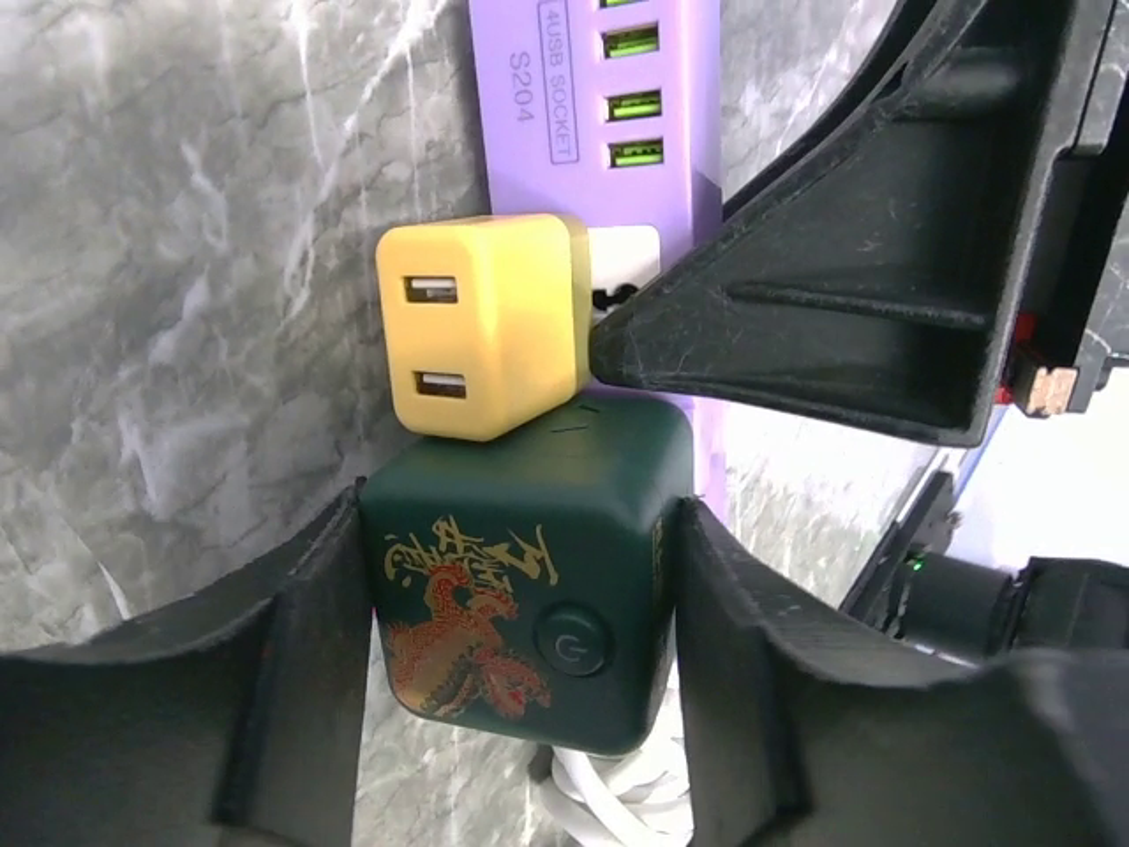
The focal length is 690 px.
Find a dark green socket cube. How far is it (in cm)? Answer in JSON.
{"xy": [519, 556], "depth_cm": 11.8}
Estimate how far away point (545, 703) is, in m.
0.126
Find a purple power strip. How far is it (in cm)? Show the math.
Pixel: (547, 74)
Opposite edges: (484, 134), (718, 134)
Apparent span = 718 − 484 = 234 px
Physical span ≈ 5.2 cm
Depth = focal length × physical span / apparent span = 690 × 5.2 / 234 = 15.3 cm
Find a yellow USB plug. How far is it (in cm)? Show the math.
Pixel: (484, 295)
Opposite edges: (478, 218), (502, 433)
Apparent span = √((502 − 478)² + (433 − 218)²) = 216 px
Physical span ≈ 4.0 cm
Depth = focal length × physical span / apparent span = 690 × 4.0 / 216 = 12.8 cm
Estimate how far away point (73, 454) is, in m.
0.122
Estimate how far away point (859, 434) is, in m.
0.389
